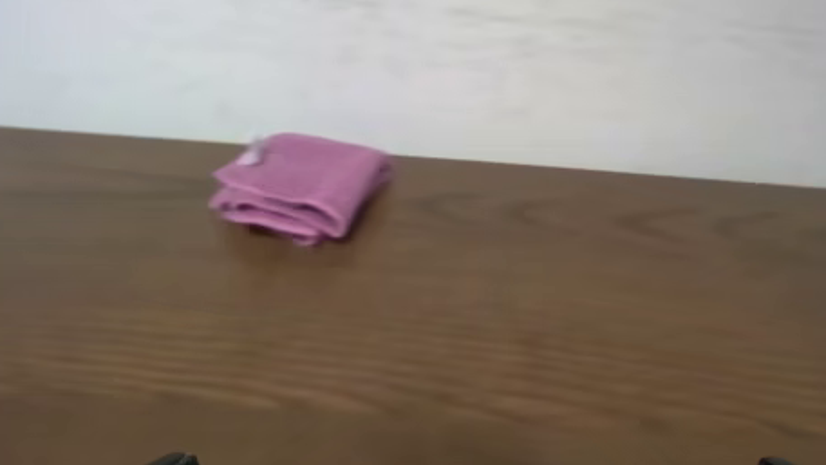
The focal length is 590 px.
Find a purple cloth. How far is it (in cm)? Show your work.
Pixel: (299, 183)
Edge pixels: (216, 171), (365, 201)
Size in the image = sqrt((365 - 216)**2 + (201 - 171)**2) = 152 px
Actual size ~ 12.6 cm
Depth = focal length * actual size / size in the image = 590 * 12.6 / 152 = 48.9 cm
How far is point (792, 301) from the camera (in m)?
0.488
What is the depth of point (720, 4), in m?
0.576
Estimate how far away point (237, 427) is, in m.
0.349
